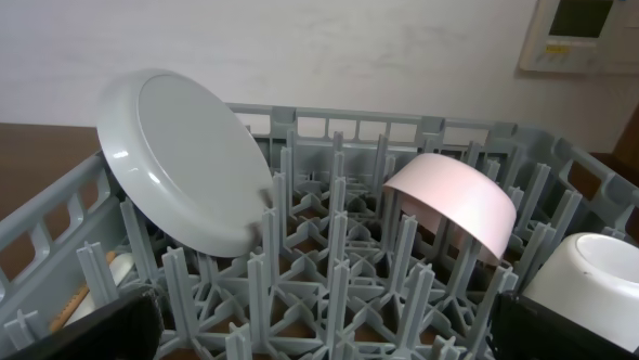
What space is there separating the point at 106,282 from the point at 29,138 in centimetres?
49.4

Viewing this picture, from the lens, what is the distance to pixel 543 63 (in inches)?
20.14

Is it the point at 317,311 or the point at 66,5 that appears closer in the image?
the point at 317,311

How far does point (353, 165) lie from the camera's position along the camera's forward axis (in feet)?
1.48

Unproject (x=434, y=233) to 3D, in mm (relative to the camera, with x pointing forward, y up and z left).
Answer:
(392, -60, -130)

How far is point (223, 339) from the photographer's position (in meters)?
0.25

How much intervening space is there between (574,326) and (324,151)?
390 mm

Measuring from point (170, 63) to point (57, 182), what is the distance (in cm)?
33.4

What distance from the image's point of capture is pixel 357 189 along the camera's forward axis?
0.45 m

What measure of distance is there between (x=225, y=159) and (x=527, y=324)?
276 millimetres

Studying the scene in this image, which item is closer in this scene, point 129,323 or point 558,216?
point 129,323

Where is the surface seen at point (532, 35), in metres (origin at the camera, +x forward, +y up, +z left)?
(0.492, 0.207, -0.306)

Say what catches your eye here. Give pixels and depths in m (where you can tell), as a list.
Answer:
- glossy plate (190, 163): 0.270 m
- grey lattice rack (351, 256)

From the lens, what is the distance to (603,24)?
1.565 feet

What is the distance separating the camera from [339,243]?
0.28 metres

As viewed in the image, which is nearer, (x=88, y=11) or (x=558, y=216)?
(x=558, y=216)

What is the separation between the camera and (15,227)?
0.23m

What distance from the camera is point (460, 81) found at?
0.54m
